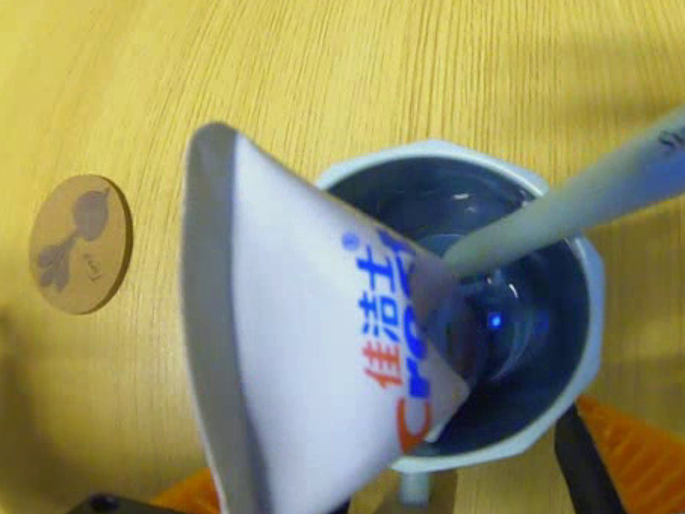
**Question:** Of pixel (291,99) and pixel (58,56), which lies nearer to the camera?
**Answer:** pixel (291,99)

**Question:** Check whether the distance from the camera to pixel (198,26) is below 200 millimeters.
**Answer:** nope

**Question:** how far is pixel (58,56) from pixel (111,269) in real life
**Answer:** roughly 189 millimeters

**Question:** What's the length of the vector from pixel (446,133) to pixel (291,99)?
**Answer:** roughly 77 millimeters

